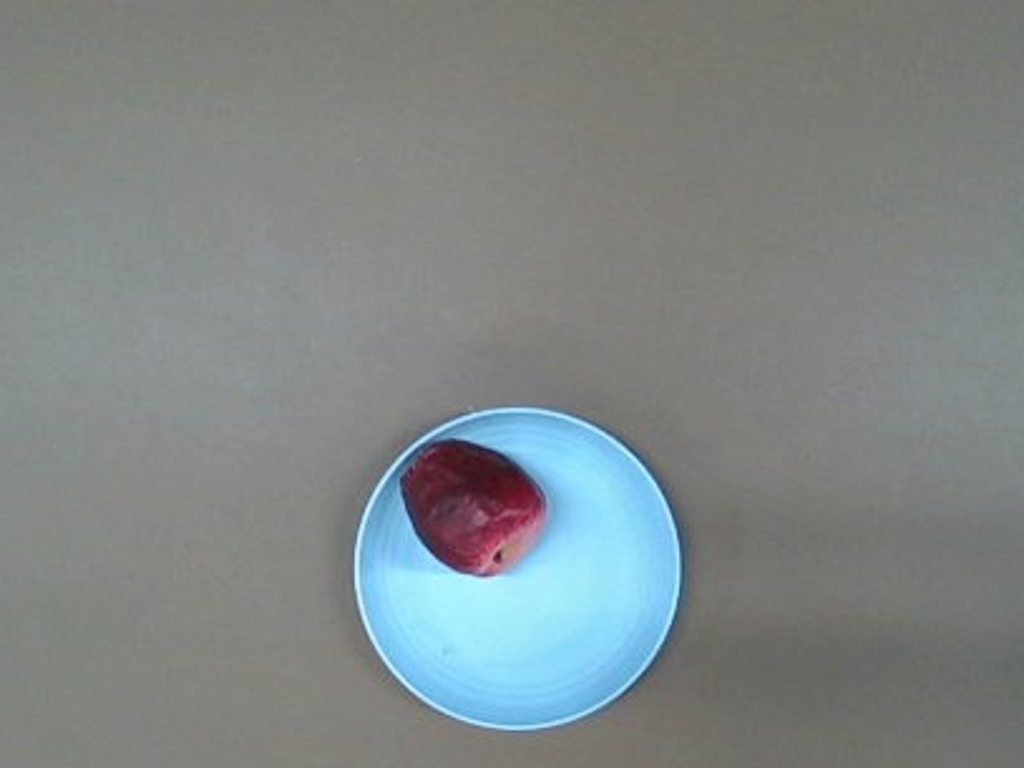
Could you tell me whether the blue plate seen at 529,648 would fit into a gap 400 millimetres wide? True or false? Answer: true
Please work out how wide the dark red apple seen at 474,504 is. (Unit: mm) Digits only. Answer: 83
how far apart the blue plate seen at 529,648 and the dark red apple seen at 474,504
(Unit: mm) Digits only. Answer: 122
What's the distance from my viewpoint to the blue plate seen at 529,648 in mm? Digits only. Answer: 622
